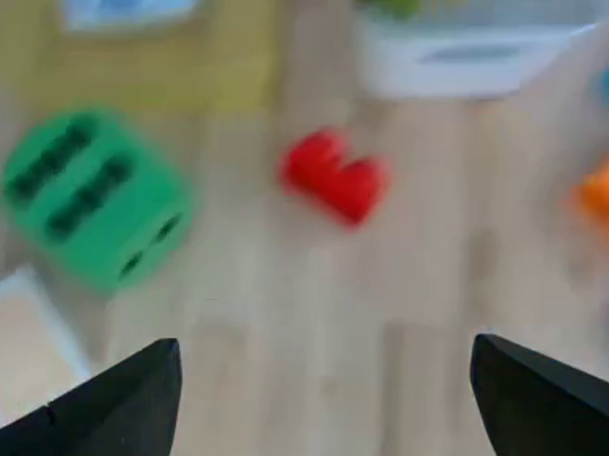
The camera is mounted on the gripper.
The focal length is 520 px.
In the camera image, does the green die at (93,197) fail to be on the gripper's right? yes
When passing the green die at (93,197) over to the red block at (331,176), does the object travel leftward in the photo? no
